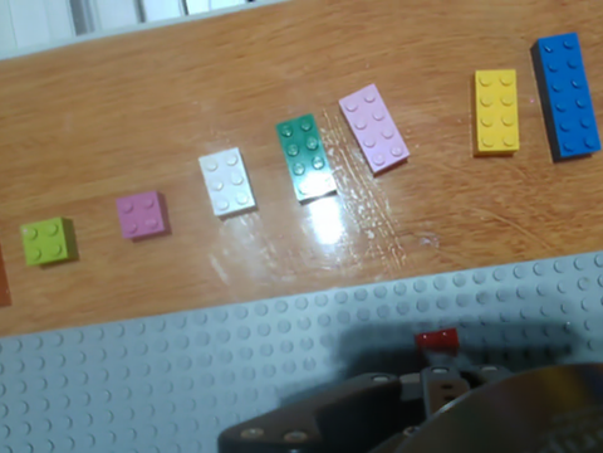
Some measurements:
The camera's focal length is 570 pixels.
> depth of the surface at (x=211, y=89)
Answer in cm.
23.8 cm
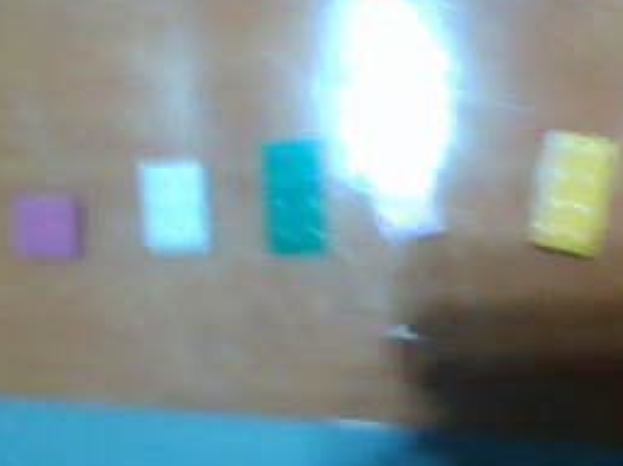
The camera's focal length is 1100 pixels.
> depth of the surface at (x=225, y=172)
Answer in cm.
31.6 cm
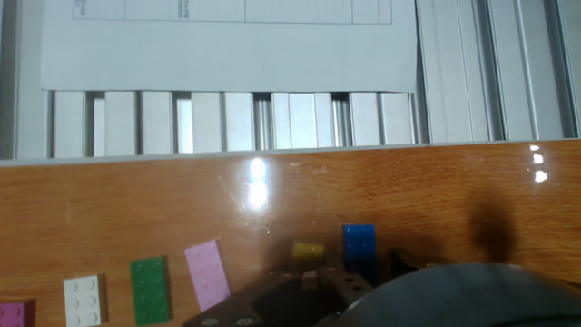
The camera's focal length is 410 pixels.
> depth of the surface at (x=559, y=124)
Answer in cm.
24.4 cm
